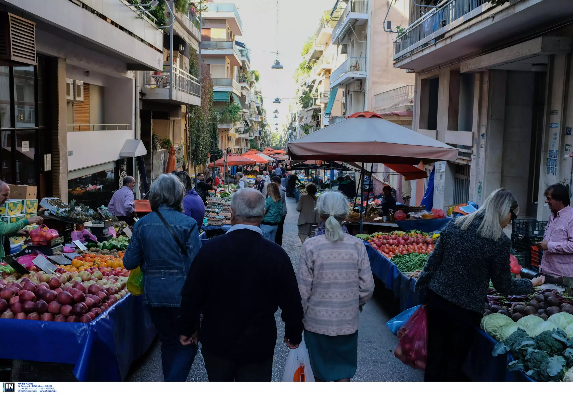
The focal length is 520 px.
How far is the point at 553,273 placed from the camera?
570 centimetres

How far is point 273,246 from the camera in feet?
10.4

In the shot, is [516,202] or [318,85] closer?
[516,202]

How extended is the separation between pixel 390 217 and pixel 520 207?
4175mm

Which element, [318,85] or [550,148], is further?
[318,85]

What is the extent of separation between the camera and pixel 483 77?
14.0 m

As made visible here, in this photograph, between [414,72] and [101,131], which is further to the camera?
[414,72]

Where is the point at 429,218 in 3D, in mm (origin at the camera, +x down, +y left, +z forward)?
(458, -2986, 10914)

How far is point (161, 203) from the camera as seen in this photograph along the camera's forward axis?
13.5 ft

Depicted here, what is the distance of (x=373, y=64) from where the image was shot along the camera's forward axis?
1140 inches

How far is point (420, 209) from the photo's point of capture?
12.8 m

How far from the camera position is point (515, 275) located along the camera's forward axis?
613 centimetres

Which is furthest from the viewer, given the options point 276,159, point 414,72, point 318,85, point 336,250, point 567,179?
point 318,85

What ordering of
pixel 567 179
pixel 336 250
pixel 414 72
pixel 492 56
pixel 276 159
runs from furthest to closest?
1. pixel 276 159
2. pixel 414 72
3. pixel 492 56
4. pixel 567 179
5. pixel 336 250

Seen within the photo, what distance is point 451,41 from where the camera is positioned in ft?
44.3

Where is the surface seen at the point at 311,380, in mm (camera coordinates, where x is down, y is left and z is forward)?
(1306, -181, 3713)

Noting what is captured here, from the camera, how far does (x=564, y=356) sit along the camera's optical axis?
12.1 ft

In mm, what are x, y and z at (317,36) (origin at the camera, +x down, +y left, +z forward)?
(-16119, -3136, 52469)

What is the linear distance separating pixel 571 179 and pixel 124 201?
840 cm

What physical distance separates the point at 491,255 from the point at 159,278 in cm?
248

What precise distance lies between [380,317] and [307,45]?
61.9m

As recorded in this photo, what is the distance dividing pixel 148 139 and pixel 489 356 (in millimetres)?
20659

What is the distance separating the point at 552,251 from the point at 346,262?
10.1ft
